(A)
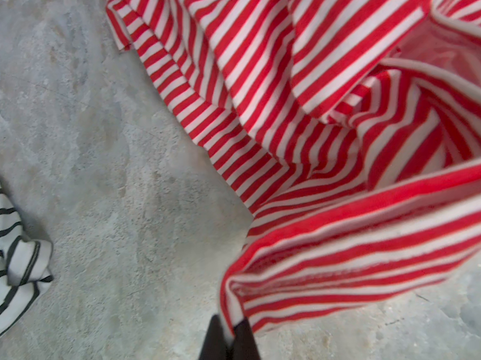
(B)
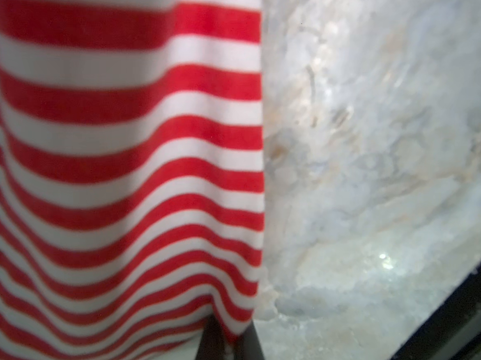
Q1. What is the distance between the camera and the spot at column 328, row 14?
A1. 5.4 cm

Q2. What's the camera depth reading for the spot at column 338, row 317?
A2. 10.7 cm

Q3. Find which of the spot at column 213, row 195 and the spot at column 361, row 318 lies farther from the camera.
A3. the spot at column 361, row 318

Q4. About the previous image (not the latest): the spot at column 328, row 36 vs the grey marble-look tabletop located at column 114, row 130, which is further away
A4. the grey marble-look tabletop located at column 114, row 130

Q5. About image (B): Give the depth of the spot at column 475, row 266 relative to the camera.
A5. 9.8 cm

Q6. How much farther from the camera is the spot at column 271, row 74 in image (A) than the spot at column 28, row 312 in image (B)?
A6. 7.1 cm

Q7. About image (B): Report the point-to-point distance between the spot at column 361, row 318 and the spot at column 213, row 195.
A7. 7.8 cm

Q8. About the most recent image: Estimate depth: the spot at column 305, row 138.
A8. 6.7 cm

